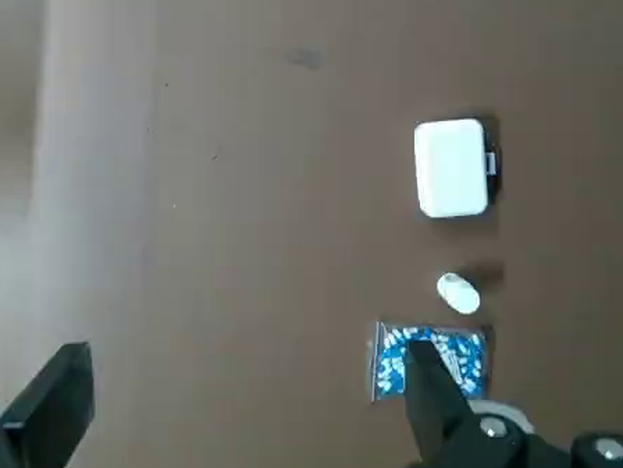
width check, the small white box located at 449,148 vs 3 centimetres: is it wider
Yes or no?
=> yes
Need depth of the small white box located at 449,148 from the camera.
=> 0.605 metres
